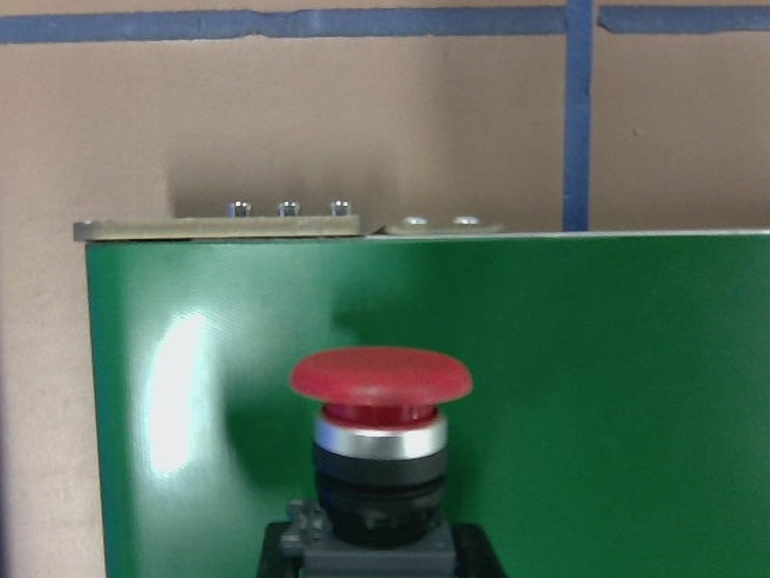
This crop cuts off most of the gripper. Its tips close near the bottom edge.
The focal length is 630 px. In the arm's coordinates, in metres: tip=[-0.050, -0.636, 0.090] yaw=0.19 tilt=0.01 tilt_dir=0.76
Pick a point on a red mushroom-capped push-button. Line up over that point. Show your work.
Red mushroom-capped push-button: pixel (368, 385)
Where the gripper would land: (383, 559)
Gap right in the image ≈ -0.005 m
Gap up in the image ≈ 0.049 m
Image right, in the arm's axes = (cos(yaw), sin(yaw)) = (cos(0.19), sin(0.19)) = (0.982, 0.189)
Image up, in the arm's axes = (-sin(yaw), cos(yaw)) = (-0.189, 0.982)
Move = gap right × image right + gap up × image up = -0.005 × (0.982, 0.189) + 0.049 × (-0.189, 0.982) = (-0.014, 0.047) m
Goal = tip + move = (-0.050, -0.636) + (-0.014, 0.047) = (-0.064, -0.589) m
Length of the move = √((-0.014)² + 0.047²) = 0.049 m
Lined up before the move (within 0.02 m)? 0.049 ≥ 0.02, so no
